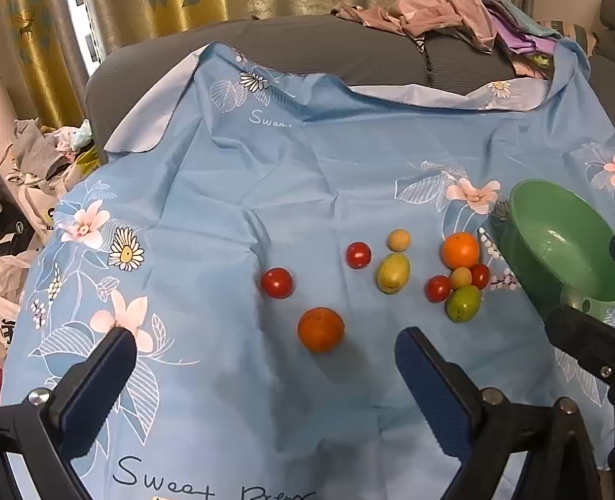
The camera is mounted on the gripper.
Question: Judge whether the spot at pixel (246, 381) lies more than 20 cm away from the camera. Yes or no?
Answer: Yes

